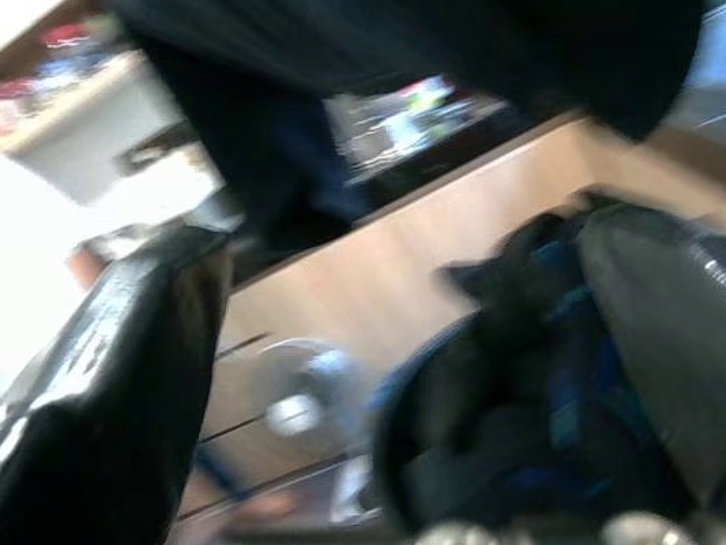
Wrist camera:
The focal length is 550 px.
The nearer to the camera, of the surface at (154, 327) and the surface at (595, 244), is the surface at (154, 327).
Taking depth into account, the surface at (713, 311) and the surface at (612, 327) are three centimetres apart.
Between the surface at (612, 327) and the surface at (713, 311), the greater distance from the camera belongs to the surface at (612, 327).
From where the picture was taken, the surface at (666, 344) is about eight centimetres away.
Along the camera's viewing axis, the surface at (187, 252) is eight centimetres out.
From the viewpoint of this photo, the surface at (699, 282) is seven centimetres away.
